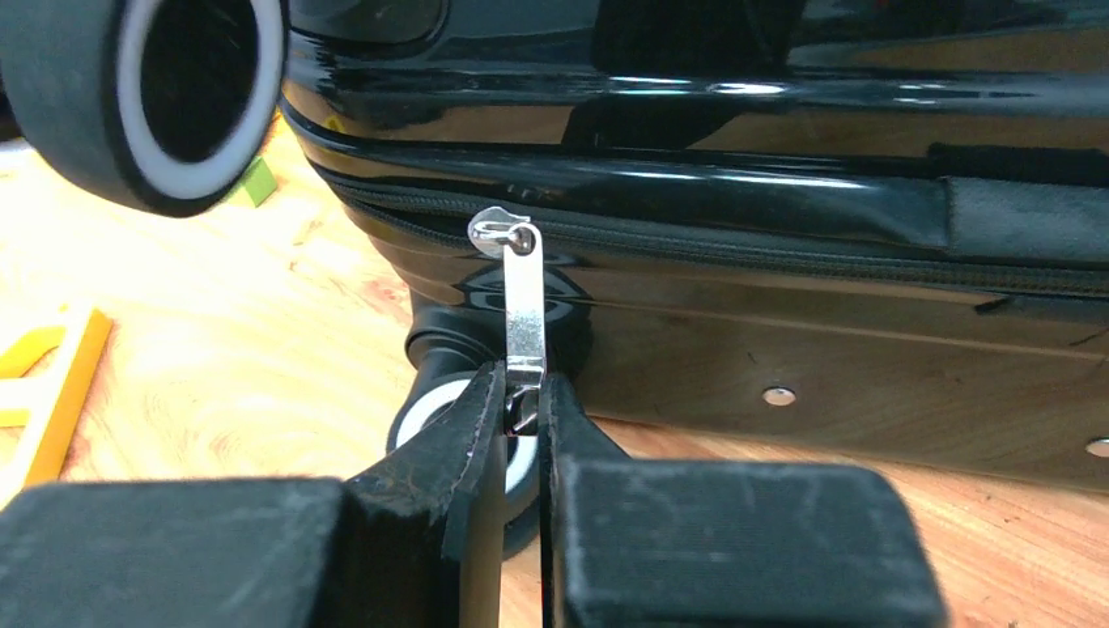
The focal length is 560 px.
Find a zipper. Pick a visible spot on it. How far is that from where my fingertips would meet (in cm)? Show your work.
Where the fingertips would meet: pixel (526, 378), depth ≈ 14.9 cm
Zipper: pixel (772, 254), depth ≈ 12.5 cm
Forward = object depth − fingertip depth = 12.5 − 14.9 = -2.4 cm
Right of the fingertips ≈ 5.6 cm
Down from the fingertips ≈ -3.1 cm
Distance = √(forward² + right² + down²) = √((-2.4)² + 5.6² + (-3.1)²) = 6.8 cm
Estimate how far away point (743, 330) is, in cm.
15.4
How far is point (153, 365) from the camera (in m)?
0.292
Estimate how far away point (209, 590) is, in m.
0.030
